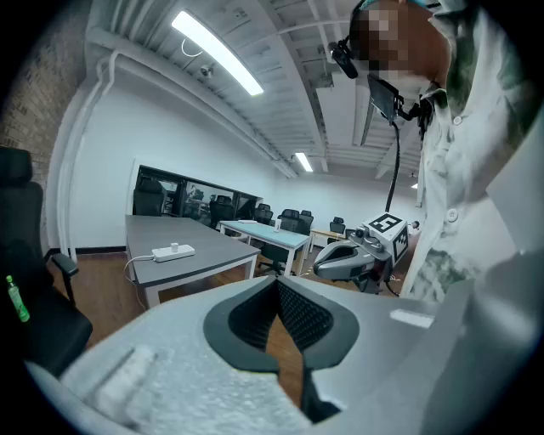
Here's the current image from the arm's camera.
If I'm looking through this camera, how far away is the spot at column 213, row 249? Roughly 74.4 centimeters from the viewpoint.
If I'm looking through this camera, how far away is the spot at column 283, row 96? Roughly 153.4 centimeters from the viewpoint.
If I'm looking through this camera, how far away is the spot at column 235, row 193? Roughly 328.9 centimeters from the viewpoint.
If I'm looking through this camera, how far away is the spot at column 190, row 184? Roughly 218.4 centimeters from the viewpoint.
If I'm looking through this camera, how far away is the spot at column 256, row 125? Roughly 242.9 centimeters from the viewpoint.
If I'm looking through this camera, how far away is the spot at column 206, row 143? Roughly 203.2 centimeters from the viewpoint.
